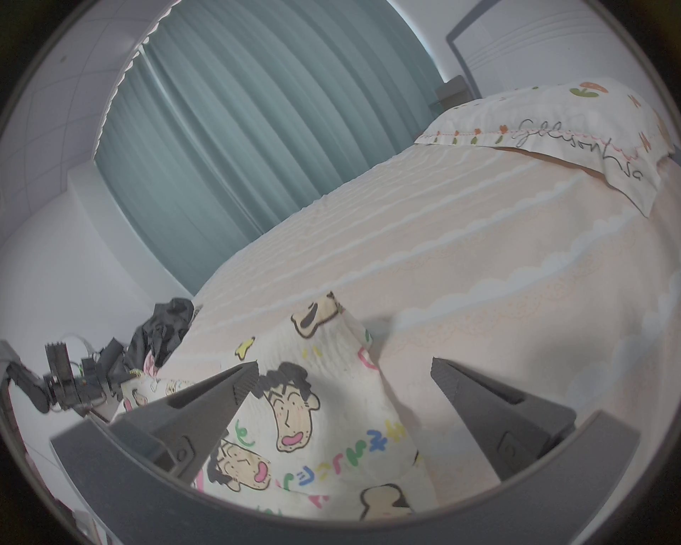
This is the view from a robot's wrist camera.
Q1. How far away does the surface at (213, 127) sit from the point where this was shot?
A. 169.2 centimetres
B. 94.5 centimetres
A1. B

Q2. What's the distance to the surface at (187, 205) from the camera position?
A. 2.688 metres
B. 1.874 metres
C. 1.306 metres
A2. C

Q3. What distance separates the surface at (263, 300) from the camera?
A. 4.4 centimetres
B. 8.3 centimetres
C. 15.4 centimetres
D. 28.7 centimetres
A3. D

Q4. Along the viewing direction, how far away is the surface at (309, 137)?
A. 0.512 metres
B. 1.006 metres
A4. B

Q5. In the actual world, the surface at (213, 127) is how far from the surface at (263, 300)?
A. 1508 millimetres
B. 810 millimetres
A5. A

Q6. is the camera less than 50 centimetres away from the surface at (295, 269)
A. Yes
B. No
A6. A

